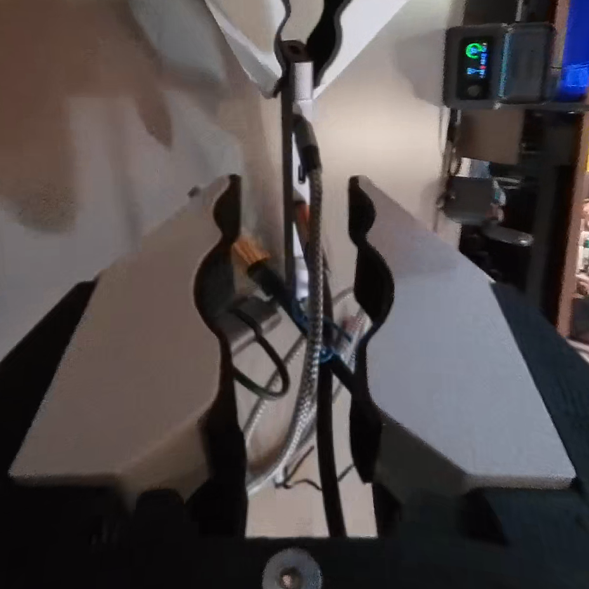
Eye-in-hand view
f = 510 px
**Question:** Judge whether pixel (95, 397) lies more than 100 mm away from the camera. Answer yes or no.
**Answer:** no

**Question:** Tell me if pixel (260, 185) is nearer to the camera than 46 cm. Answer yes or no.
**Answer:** yes

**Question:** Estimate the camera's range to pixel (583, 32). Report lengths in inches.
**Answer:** 63.0 in

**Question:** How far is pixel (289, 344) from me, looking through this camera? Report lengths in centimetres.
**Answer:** 25.1 cm

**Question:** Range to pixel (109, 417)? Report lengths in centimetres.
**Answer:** 7.3 cm

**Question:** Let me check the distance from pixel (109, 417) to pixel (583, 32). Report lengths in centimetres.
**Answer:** 203.4 cm

